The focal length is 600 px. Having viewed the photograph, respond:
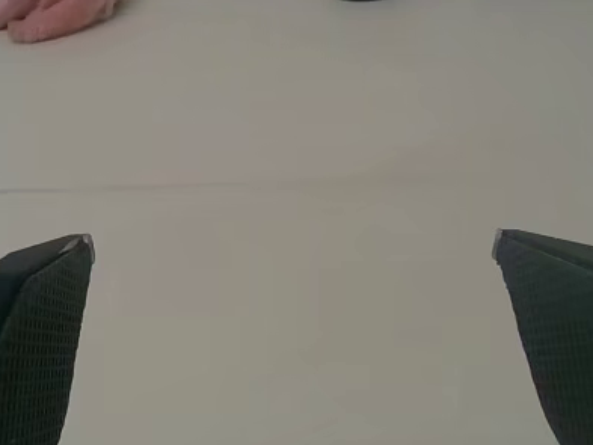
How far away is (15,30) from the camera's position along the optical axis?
52.4 centimetres

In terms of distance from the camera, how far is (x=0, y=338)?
2.53 inches

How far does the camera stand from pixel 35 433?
74 millimetres

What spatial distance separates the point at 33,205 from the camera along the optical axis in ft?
1.009

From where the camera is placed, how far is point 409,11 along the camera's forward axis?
19.05 inches

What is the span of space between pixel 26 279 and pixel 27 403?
0.050 ft

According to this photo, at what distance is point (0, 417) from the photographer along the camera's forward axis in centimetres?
6.4

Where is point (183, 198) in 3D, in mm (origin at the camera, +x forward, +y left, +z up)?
(300, 58, 12)

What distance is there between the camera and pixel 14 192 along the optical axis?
0.321 meters

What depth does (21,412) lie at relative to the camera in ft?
0.227

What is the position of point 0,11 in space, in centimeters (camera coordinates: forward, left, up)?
(54.0, 28.2, 20.2)

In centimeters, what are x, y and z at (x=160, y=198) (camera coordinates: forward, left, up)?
(30.2, 7.0, 1.2)

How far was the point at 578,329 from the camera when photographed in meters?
0.082
